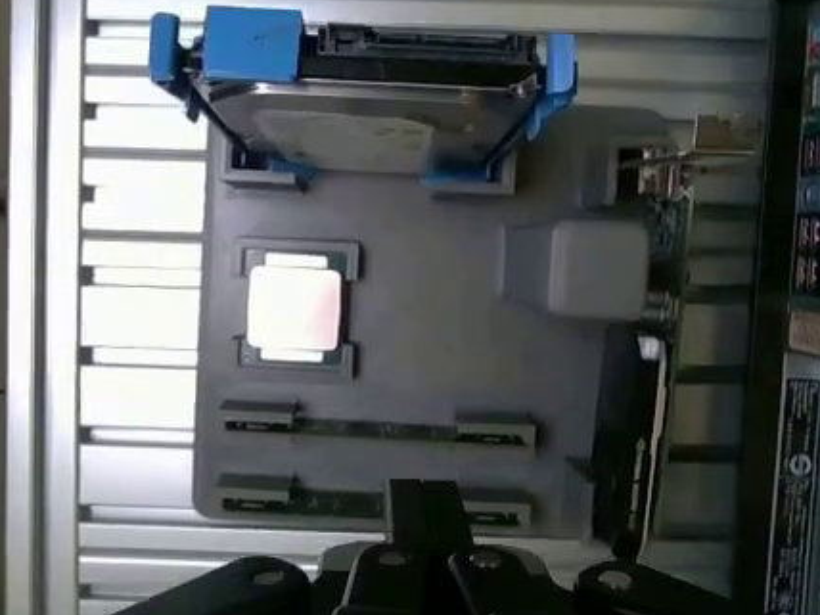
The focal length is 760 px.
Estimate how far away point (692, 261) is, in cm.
36.4
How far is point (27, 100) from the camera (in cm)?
36.6
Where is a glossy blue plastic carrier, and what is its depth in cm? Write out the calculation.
Position in the image: (251, 41)
Edge pixels: (154, 81), (549, 117)
Apparent size = √((549 - 154)² + (117 - 81)²) = 397 px
Real size ≈ 11.5 cm
Distance from the camera = focal length · real size / apparent size = 760 · 11.5 / 397 = 22.0 cm
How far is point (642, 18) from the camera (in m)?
0.358
